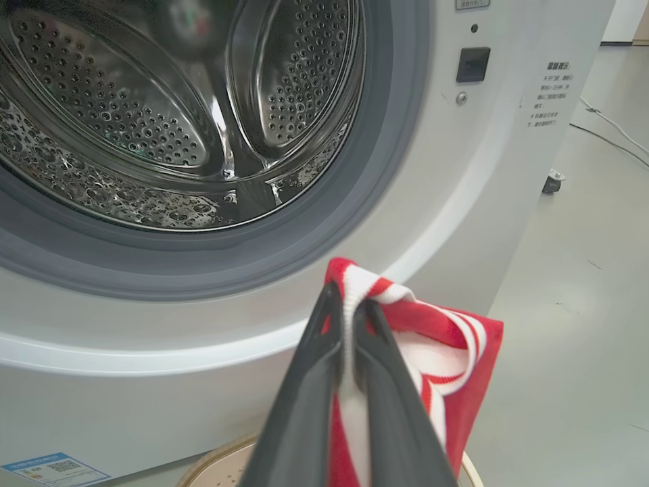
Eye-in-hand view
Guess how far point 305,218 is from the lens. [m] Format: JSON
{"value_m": 0.288}
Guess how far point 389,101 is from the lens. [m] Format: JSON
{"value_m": 0.221}
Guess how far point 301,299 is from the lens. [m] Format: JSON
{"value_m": 0.322}
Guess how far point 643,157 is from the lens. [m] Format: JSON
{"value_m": 1.115}
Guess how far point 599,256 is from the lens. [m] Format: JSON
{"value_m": 0.735}
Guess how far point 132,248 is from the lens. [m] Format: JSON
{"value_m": 0.283}
